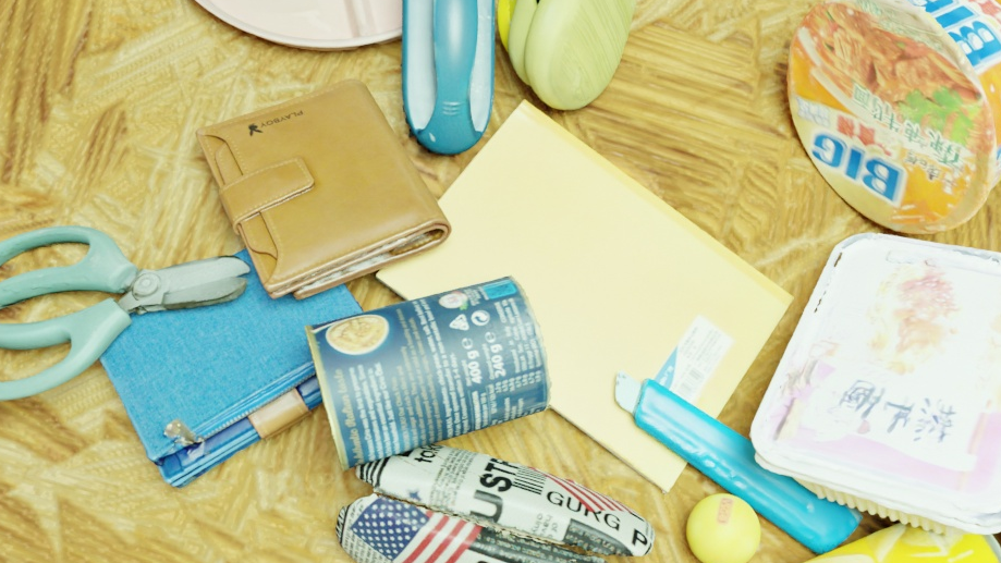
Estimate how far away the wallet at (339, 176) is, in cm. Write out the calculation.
Opposite edges: (231, 224), (407, 153)
True size ≈ 10.8 cm
Apparent size = √((407 − 231)² + (224 − 153)²) = 190 px
Focal length ≈ 1000 px
Distance from the camera = focal length × true size / apparent size = 1000 × 10.8 / 190 = 56.8 cm
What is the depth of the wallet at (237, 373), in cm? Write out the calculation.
Opposite edges: (129, 418), (345, 286)
True size ≈ 14.0 cm
Apparent size = √((345 − 129)² + (418 − 286)²) = 253 px
Distance from the camera = focal length × true size / apparent size = 1000 × 14.0 / 253 = 55.3 cm
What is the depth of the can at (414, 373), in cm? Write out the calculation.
Opposite edges: (323, 398), (541, 341)
True size ≈ 11.5 cm
Apparent size = √((541 − 323)² + (398 − 341)²) = 225 px
Distance from the camera = focal length × true size / apparent size = 1000 × 11.5 / 225 = 51.1 cm
